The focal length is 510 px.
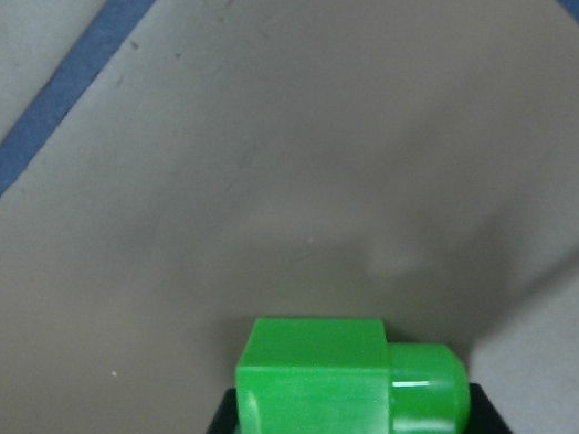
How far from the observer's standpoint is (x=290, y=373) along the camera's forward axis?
0.116 m

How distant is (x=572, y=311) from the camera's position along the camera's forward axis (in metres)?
0.141

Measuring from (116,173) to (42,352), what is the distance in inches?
2.64

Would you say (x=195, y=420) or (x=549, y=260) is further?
(x=195, y=420)

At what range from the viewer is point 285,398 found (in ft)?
0.383

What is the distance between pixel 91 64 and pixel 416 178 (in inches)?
3.82

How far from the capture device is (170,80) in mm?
146

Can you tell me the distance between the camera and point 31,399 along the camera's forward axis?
17.6cm

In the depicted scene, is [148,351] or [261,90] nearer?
[261,90]

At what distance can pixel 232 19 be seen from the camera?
0.459 ft

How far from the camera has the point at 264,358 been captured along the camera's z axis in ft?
0.396

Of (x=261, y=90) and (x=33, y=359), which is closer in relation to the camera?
(x=261, y=90)

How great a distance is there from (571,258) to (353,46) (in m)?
0.083

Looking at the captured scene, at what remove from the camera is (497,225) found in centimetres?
14.0

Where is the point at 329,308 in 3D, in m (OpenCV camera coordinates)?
(0.012, 0.027, 0.152)

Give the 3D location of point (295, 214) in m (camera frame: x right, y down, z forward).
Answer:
(0.002, -0.001, 0.148)

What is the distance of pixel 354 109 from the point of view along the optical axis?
14.0 cm

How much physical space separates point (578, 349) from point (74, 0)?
173 mm

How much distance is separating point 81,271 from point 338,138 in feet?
0.295

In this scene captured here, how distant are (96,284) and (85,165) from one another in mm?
37

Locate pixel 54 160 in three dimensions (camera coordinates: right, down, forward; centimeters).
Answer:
(-7.0, -1.7, 15.7)
